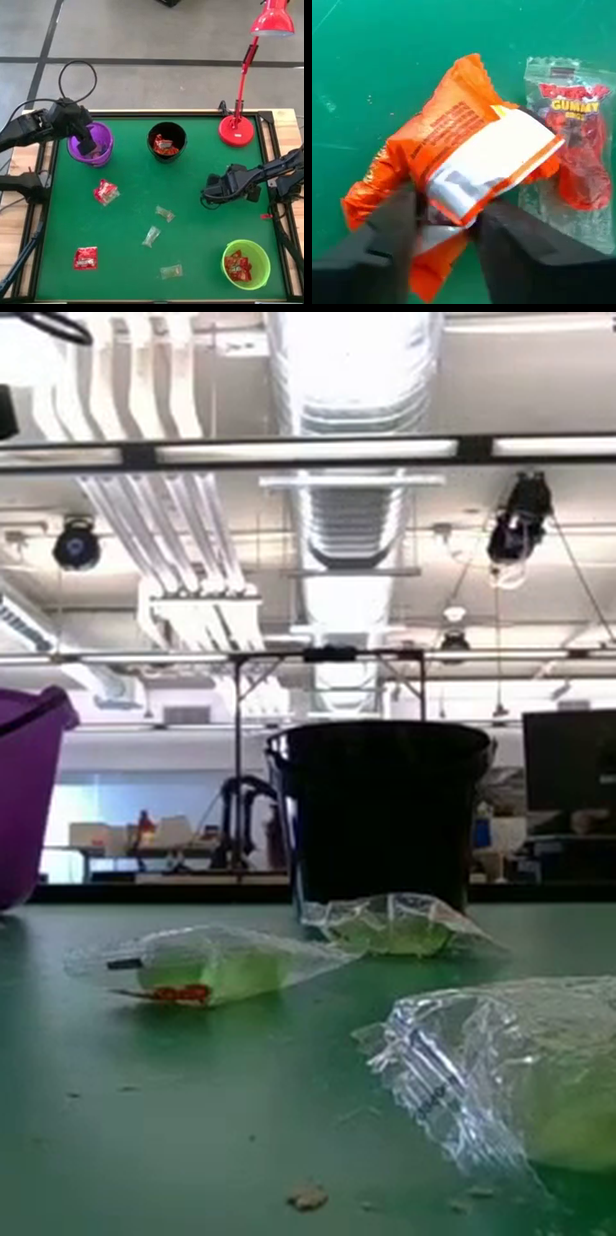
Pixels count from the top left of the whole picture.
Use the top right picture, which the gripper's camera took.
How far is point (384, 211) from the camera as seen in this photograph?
0.078 m

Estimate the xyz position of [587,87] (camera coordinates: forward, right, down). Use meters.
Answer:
(0.120, 0.047, -0.025)

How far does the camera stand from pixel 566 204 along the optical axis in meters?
0.121

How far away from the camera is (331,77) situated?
109 millimetres

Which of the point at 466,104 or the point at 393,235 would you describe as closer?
the point at 393,235

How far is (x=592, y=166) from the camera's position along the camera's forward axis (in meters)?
0.119

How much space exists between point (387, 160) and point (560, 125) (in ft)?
0.216

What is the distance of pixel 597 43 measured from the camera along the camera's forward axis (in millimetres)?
132

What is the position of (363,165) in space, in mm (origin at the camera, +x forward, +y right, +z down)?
(110, -39, 5)

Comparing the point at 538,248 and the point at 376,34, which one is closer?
the point at 538,248

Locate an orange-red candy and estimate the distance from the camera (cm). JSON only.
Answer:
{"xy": [441, 144], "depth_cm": 9.2}

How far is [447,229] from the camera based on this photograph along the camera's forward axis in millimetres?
91

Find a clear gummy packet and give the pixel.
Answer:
(576, 125)

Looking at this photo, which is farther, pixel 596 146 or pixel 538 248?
pixel 596 146

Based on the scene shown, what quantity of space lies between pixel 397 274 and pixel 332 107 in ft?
0.239

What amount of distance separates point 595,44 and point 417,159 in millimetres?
93

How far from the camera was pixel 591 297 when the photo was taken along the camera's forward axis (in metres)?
0.047

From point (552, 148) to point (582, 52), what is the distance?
5.9 cm

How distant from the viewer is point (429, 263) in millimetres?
94
